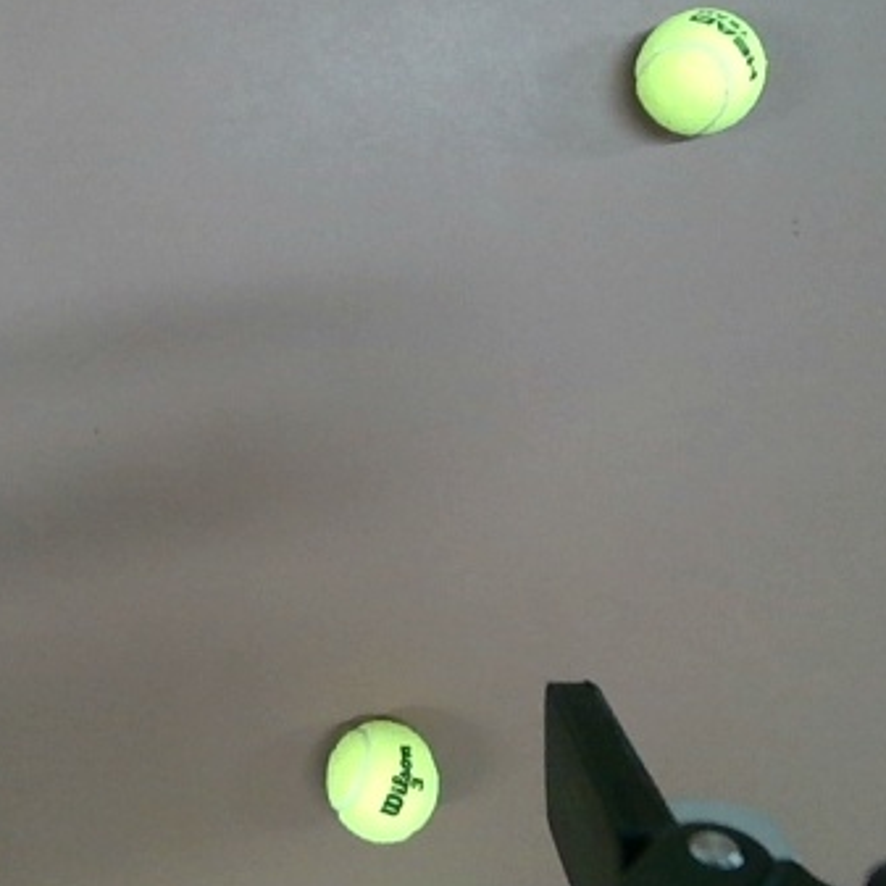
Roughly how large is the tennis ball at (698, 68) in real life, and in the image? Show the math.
True size: about 6.5 cm
Opposite edges: (657, 28), (745, 115)
Size in pixels = sqrt((745 - 657)^2 + (115 - 28)^2) = 124 px
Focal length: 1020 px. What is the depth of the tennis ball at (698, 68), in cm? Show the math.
Distance = focal length * true size / size in pixels = 1020 * 6.5 / 124 = 53.5 cm
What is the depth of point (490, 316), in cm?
60.7
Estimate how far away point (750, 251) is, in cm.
59.9
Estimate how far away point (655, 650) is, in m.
0.641
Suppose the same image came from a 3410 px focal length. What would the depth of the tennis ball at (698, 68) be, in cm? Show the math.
Distance = focal length * true size / size in pixels = 3410 * 6.5 / 124 = 178.8 cm
